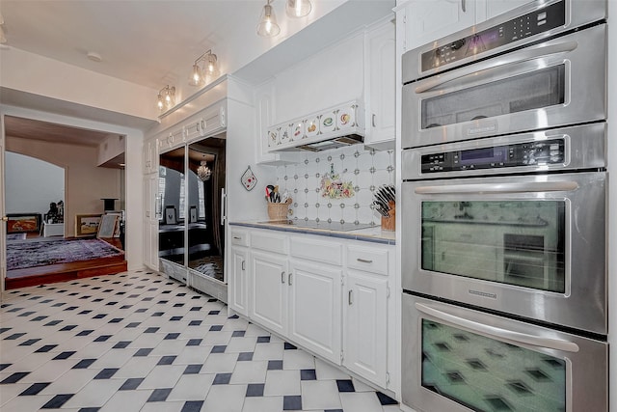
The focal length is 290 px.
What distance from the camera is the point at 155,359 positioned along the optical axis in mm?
2057

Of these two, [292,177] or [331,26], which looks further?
[292,177]

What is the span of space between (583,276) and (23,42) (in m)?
4.96

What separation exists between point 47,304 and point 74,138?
5.62 m

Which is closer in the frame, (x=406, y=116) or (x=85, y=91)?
(x=406, y=116)

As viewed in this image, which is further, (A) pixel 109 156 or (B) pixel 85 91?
(A) pixel 109 156

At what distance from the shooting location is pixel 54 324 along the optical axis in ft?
8.68

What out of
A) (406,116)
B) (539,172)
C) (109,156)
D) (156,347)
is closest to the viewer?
(539,172)

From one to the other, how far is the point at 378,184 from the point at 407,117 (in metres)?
0.92

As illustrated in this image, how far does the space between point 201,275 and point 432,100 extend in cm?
300

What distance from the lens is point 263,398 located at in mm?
1646

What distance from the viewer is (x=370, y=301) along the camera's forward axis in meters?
1.69

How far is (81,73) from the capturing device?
364cm

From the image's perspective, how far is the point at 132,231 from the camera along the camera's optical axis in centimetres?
464

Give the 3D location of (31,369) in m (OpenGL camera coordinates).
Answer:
(-1.88, -1.11, -1.94)

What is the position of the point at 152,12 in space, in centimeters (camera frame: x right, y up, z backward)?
(-141, 175, -258)

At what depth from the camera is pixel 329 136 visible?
2209mm

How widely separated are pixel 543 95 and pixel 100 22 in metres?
3.60

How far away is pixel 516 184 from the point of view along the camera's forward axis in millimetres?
1137

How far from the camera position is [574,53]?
103cm

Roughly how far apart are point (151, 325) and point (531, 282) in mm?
2860

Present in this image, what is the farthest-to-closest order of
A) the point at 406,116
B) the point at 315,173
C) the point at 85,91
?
the point at 85,91 → the point at 315,173 → the point at 406,116

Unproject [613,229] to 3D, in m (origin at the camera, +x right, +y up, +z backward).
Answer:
(1.04, -0.08, -0.97)
